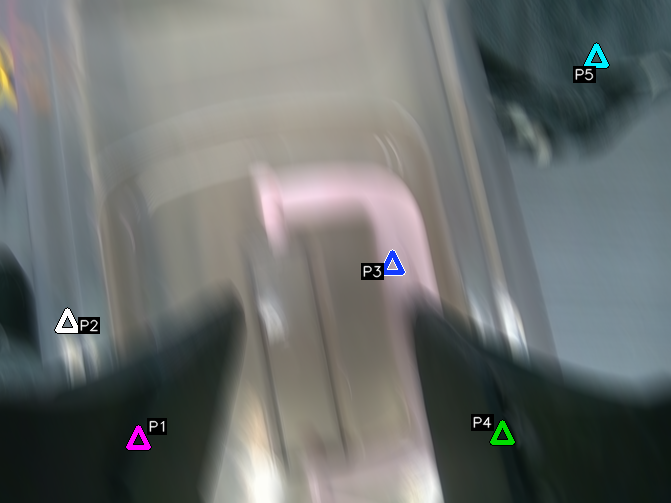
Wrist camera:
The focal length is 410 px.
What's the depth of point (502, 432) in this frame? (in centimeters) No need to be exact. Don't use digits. seven centimetres
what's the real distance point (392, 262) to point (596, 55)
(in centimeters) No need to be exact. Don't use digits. twenty-two centimetres
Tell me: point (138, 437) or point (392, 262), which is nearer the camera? point (138, 437)
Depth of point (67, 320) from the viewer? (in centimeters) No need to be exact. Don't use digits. fifteen centimetres
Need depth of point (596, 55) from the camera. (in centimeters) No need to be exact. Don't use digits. twenty-five centimetres
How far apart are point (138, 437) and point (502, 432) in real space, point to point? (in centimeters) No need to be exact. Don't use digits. six centimetres
